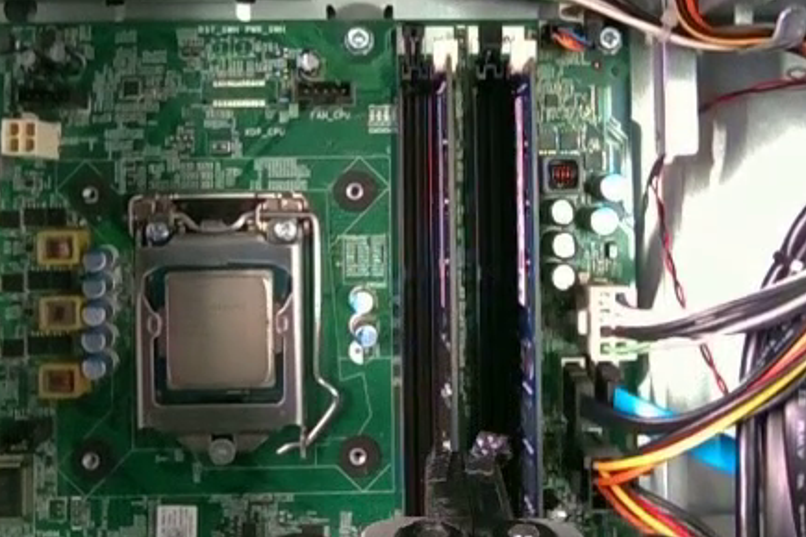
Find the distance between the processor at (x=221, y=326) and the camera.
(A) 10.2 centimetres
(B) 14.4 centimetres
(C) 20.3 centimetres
C
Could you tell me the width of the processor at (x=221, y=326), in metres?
0.030 metres
